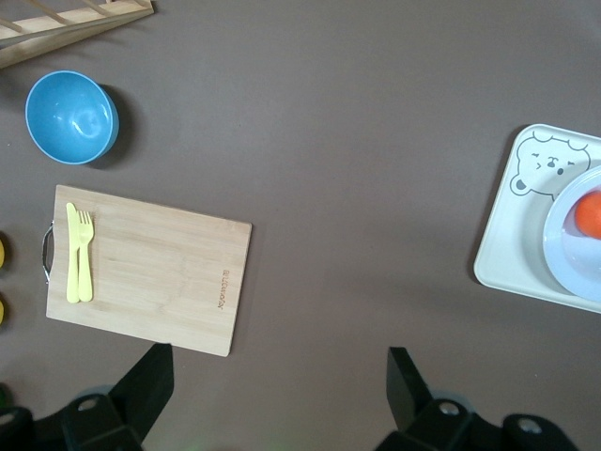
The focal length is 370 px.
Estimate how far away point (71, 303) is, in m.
0.624
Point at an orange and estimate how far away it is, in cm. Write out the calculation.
Location: (587, 215)
Opposite edges: (587, 194), (587, 235)
Size in pixels = 235 - 194 = 41 px
Physical size: about 6.4 cm
Depth = focal length * physical size / size in pixels = 370 * 6.4 / 41 = 57.8 cm
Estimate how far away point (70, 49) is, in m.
0.579
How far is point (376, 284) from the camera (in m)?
0.616
